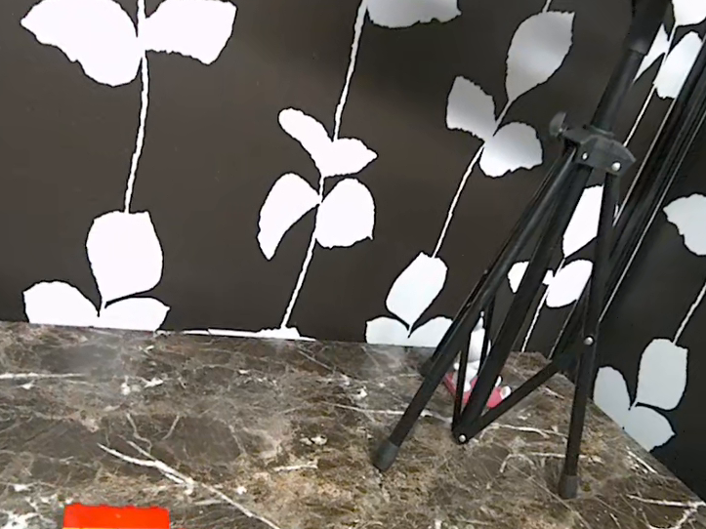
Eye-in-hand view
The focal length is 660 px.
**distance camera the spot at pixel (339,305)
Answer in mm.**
801 mm

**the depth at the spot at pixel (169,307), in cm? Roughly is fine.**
70 cm

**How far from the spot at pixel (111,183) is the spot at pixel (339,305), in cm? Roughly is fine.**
30 cm

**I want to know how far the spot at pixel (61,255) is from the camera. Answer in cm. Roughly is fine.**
63 cm

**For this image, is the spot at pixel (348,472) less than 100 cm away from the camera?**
yes

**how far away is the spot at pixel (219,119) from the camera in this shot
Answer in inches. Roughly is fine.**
25 in

